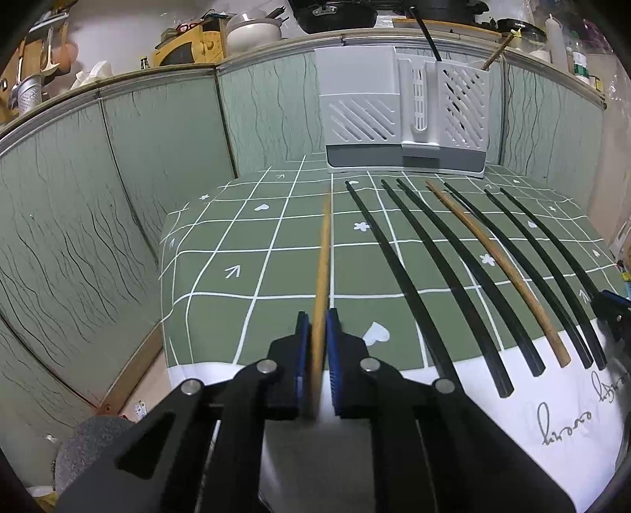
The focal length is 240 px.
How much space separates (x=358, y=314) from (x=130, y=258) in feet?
2.05

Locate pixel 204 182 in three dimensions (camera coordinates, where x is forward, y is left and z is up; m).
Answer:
(0.722, 0.370, 0.267)

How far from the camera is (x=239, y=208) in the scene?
251mm

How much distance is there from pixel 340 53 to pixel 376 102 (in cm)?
8.7

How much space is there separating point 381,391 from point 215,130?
2.935 ft

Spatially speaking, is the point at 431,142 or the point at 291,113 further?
the point at 291,113

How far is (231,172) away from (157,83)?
1.503ft

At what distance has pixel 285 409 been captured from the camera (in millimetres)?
64

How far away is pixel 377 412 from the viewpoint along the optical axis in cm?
5.7

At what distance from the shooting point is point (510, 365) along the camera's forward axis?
89 millimetres

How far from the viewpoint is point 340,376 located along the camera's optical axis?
7.6 cm

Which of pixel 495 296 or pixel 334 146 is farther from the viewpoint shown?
pixel 334 146

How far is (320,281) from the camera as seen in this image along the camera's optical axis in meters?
0.15

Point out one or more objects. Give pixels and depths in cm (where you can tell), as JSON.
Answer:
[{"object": "ledge", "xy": [355, 35]}, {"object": "light wooden chopstick", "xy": [324, 253], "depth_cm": 17.7}, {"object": "green checked tablecloth", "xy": [244, 244], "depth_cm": 19.8}, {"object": "white slotted utensil holder", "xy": [406, 114], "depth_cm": 25.7}]

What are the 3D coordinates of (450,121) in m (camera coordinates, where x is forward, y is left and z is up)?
(0.245, -0.179, 0.186)

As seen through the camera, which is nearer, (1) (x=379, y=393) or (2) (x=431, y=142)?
(1) (x=379, y=393)

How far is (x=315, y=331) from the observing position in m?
0.12

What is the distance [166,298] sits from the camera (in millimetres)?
194
